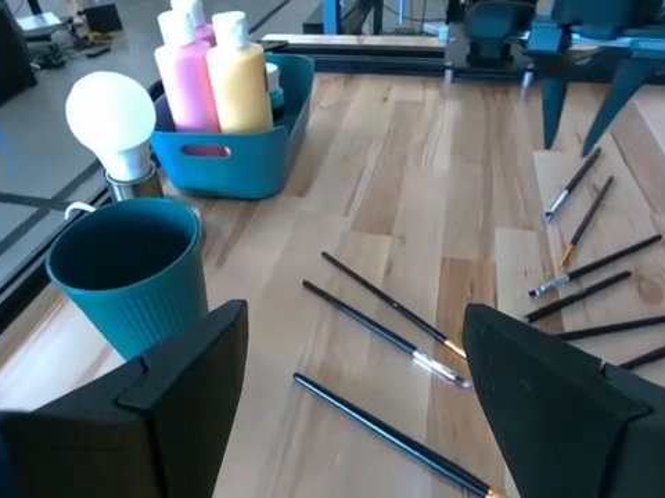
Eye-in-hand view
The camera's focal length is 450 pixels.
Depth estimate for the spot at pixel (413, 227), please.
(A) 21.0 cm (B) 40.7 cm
(B) 40.7 cm
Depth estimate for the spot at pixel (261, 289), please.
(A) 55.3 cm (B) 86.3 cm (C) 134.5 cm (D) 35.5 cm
(D) 35.5 cm
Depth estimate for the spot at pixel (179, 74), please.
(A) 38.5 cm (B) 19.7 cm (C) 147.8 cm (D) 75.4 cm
(A) 38.5 cm
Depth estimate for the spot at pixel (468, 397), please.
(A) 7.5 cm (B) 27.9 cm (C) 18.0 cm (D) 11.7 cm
(B) 27.9 cm
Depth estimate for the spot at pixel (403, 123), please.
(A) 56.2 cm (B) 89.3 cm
(A) 56.2 cm
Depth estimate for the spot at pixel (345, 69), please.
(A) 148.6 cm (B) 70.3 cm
(B) 70.3 cm
